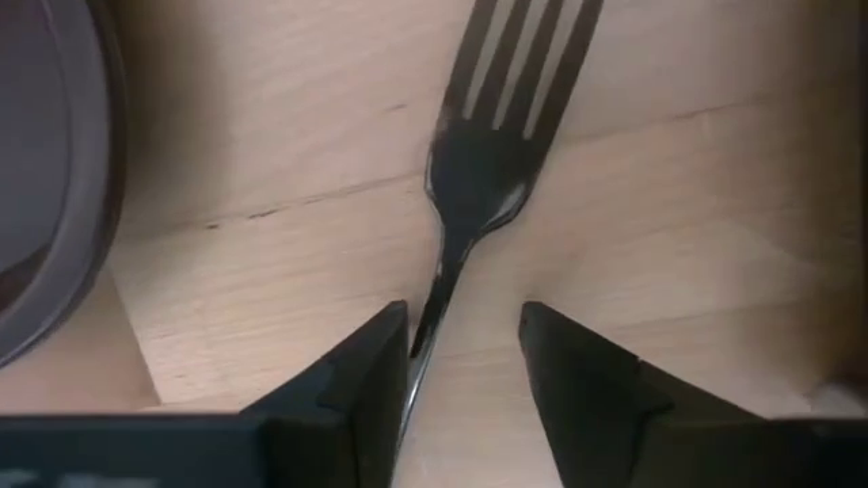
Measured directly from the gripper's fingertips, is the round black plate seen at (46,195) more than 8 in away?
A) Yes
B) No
B
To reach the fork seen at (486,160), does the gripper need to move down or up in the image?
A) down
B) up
B
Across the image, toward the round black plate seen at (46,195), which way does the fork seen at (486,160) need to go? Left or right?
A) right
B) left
B
